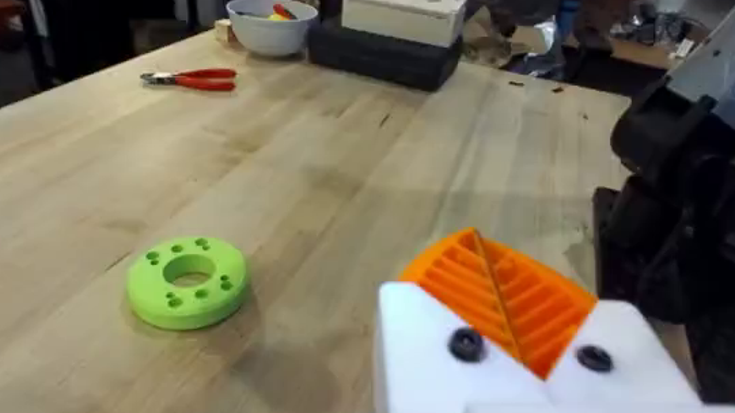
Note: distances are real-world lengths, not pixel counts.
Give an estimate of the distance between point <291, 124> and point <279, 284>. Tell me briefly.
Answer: Just about 30.5cm.
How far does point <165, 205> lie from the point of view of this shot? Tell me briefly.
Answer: Its depth is about 47.0cm.
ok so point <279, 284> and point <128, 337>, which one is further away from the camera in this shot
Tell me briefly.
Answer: Point <279, 284> lies farther out.
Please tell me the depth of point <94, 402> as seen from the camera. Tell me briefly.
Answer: The depth is 29.4cm.
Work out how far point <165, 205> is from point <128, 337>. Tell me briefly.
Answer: roughly 16.3cm
